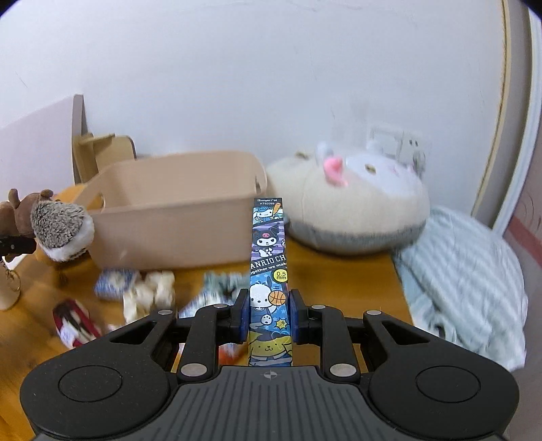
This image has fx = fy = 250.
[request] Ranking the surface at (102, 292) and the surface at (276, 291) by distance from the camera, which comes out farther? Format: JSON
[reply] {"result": "surface at (102, 292)"}
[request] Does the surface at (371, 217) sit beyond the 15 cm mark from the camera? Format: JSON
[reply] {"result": true}
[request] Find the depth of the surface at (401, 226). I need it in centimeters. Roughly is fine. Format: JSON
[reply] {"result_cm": 33}
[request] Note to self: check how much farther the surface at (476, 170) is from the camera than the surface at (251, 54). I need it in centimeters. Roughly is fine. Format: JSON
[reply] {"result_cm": 8}
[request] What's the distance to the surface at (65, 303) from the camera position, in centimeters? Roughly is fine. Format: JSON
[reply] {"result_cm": 23}
